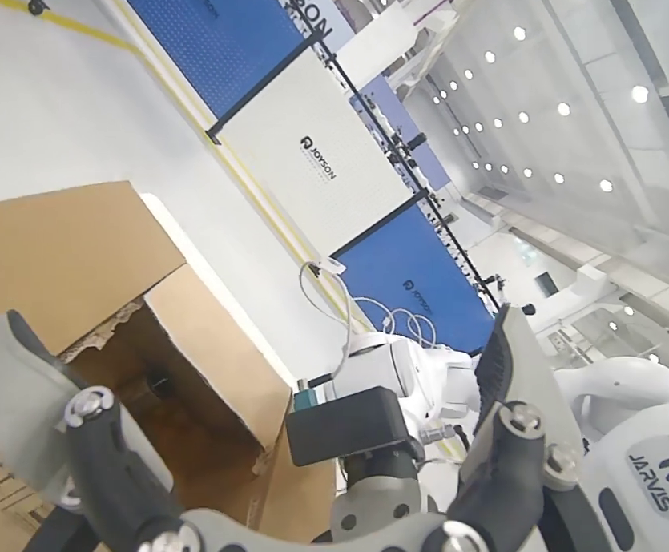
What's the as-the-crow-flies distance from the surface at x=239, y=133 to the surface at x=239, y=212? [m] 0.73 m
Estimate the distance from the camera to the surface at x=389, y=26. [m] 5.64 m
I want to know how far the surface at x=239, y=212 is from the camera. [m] 2.72 m
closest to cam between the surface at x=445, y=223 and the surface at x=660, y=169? the surface at x=445, y=223
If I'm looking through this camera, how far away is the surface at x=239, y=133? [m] 3.02 m
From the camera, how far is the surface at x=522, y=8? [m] 5.38 m
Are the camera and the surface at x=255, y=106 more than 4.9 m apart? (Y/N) N
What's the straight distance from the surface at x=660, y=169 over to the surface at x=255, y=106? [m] 5.25 m
